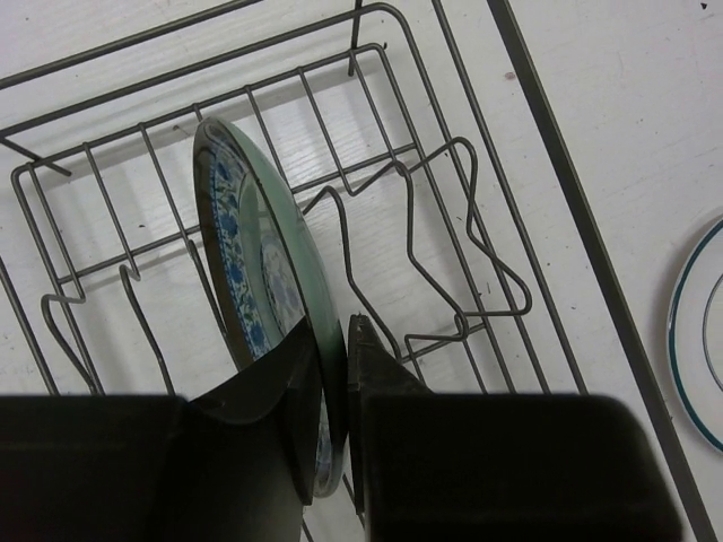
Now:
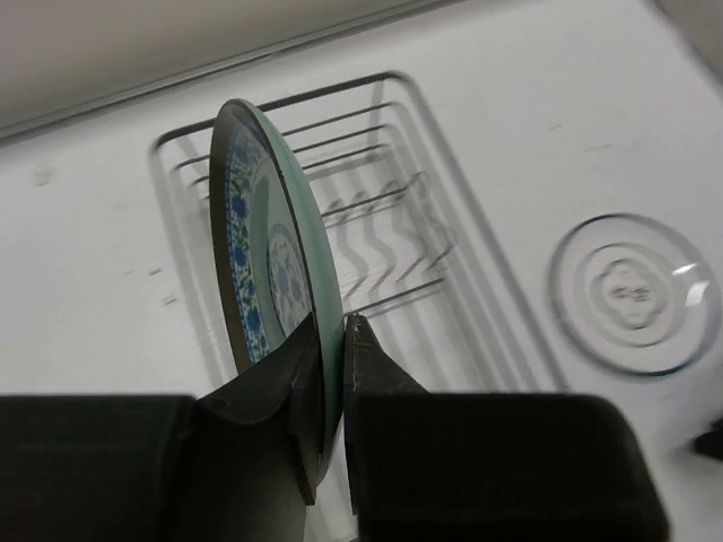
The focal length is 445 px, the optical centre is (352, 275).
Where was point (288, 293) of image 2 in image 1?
moved
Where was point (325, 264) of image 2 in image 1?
moved
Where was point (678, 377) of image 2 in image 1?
out of view
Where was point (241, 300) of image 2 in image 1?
moved
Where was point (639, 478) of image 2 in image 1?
on the gripper
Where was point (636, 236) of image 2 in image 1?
out of view
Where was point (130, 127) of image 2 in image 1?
out of view
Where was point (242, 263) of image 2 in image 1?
moved
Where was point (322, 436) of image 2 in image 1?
on the gripper
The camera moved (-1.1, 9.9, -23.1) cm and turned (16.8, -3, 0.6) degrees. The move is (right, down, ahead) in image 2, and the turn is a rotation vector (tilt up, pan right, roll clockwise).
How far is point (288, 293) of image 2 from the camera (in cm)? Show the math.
Match in image 1: it moved, so can't triangulate
Depth by eye ≈ 23.1 cm
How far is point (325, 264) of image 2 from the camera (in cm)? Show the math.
Match in image 1: it moved, so can't triangulate
Depth by eye ≈ 12.4 cm
